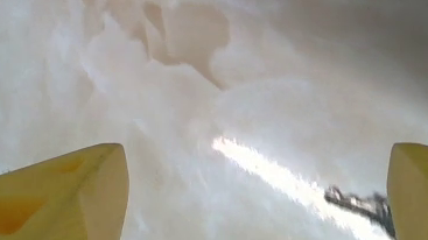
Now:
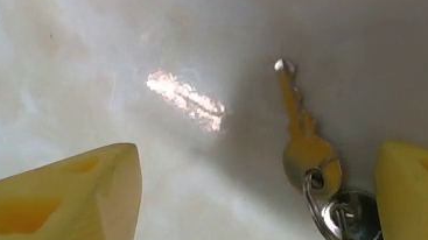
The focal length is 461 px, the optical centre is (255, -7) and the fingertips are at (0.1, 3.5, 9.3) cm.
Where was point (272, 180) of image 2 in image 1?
out of view
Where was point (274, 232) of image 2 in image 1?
out of view
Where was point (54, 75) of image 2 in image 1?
[161, 202]
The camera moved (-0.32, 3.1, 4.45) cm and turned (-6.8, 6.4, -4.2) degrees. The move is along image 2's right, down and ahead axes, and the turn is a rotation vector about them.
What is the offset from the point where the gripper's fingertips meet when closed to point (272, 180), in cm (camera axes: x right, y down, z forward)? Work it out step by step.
Same point in image 1: out of view, so can't triangulate
Depth by eye ≈ 10.3 cm
Right of the camera = (x - centre x) × depth / focal length = (272 - 255) × 10.3 / 461 = 0.4 cm
Down from the camera = (y - centre y) × depth / focal length = (180 - (-7)) × 10.3 / 461 = 4.2 cm
Offset = (right, down, depth) - fingertips = (0.4, 4.2, 10.3) - (0.1, 3.5, 9.3) = (0.3, 0.7, 1.0) cm
Would closing now pinch that exact spot? maybe
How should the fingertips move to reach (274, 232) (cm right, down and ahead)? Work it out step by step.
Same point in image 1: out of view, so can't triangulate
Depth by eye ≈ 10.4 cm
Right of the camera = (x - centre x) × depth / focal length = (274 - 255) × 10.4 / 461 = 0.4 cm
Down from the camera = (y - centre y) × depth / focal length = (232 - (-7)) × 10.4 / 461 = 5.4 cm
Offset = (right, down, depth) - fingertips = (0.4, 5.4, 10.4) - (0.1, 3.5, 9.3) = (0.3, 1.9, 1.1) cm
Would closing now pinch that exact spot? no
